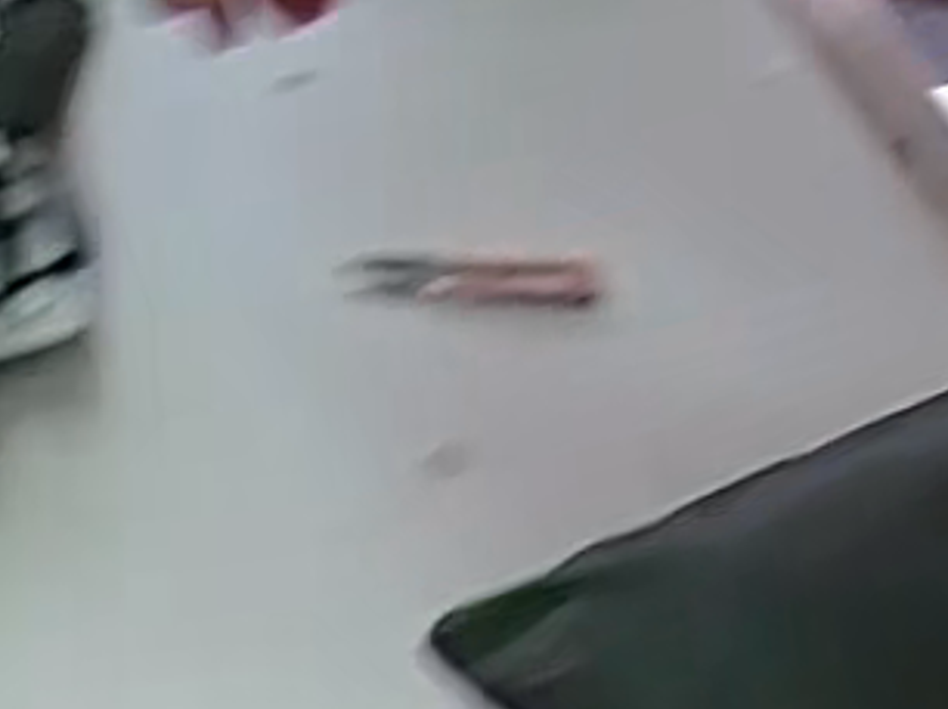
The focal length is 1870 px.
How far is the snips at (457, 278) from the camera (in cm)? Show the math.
Edge pixels: (341, 276), (603, 284)
True span ≈ 10.8 cm
Span in pixels = √((603 - 341)² + (284 - 276)²) = 262 px
Depth = focal length · true span / span in pixels = 1870 · 10.8 / 262 = 77.1 cm
